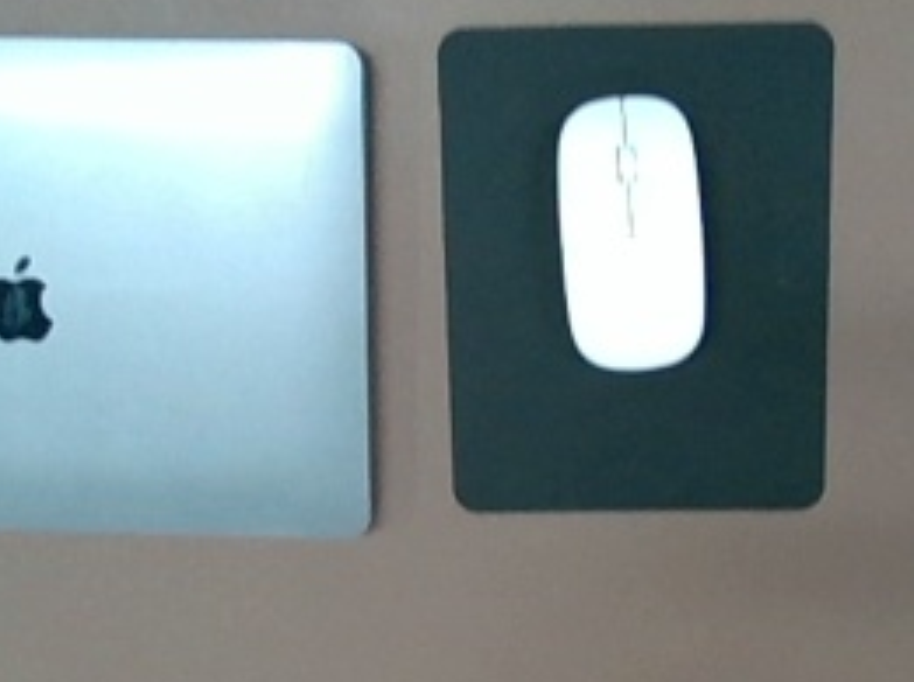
Q: will need to grip the white mouse at x=632, y=232, how wide is it
Report lengths in millimetres. Roughly is fine. Tell me briefly.
A: My estimate is 58 millimetres.
Q: I need the length of the white mouse at x=632, y=232. Report lengths in millimetres. Roughly is fine. Tell me briefly.
A: Somewhere around 111 millimetres.
Q: How far back from the lens is the white mouse at x=632, y=232, in millimetres? Roughly is fine. Tell me briefly.
A: 551 millimetres from the camera.
